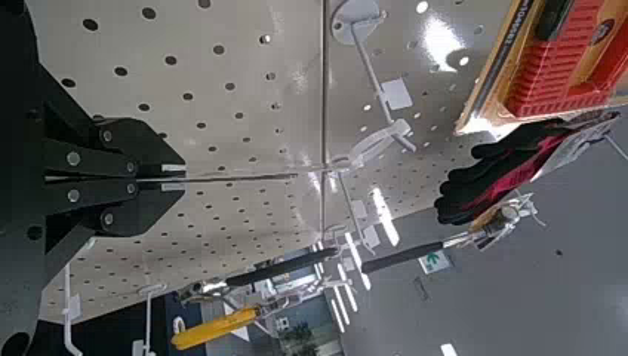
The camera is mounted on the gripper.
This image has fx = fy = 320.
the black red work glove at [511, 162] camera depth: 325 mm
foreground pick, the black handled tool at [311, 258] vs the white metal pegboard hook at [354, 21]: the white metal pegboard hook
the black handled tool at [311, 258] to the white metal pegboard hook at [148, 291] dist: 301 mm
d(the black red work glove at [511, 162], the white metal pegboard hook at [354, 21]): 226 mm
